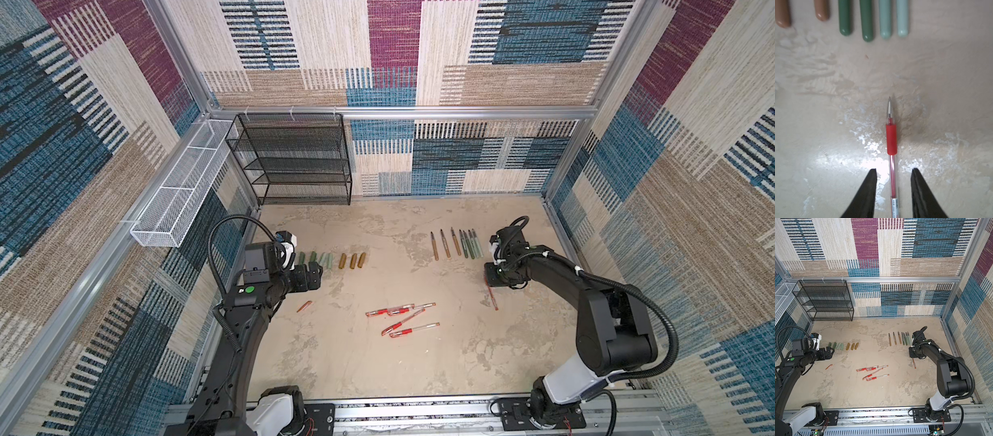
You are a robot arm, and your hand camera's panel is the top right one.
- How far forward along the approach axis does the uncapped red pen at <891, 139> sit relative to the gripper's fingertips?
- ~1.4 inches.
